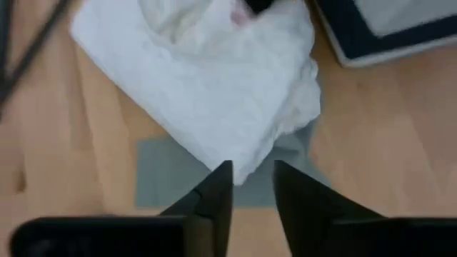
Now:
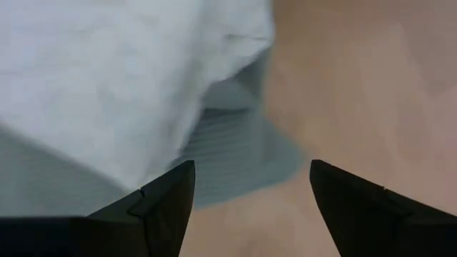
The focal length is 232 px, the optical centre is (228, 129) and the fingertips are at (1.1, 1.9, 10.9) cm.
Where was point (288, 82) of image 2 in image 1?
[328, 140]
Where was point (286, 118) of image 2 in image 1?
[324, 161]
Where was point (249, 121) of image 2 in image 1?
[299, 160]
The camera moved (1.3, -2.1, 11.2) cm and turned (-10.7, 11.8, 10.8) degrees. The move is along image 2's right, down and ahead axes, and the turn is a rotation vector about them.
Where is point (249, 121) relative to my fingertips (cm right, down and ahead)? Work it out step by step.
Match in image 1: (299, 160)
Lens distortion: small
Corrected for the turn = (299, 160) rotated by (10.7, -11.8, -10.8) degrees = (249, 107)
Shift in y = 107 − 121 = -14 px
Pixels from centre = 107 − 129 = -22 px
Depth = (focal length × move down − pixels from centre × move ahead) / shift = (232 × (-2.1) − (-22) × 11.2) / (-14) = (-487.2 − (-246.4)) / (-14) = -240.8 / (-14) = 17.2 cm
Right of the camera = (x − centre x) × depth / focal length = (249 − 228) × 17.2 / 232 = 1.6 cm
Down from the camera = (y − centre y) × depth / focal length = (121 − 129) × 17.2 / 232 = -0.6 cm
Offset = (right, down, depth) − fingertips = (1.6, -0.6, 17.2) − (1.1, 1.9, 10.9) = (0.5, -2.5, 6.3) cm
Would closing now pinch that exact spot? no
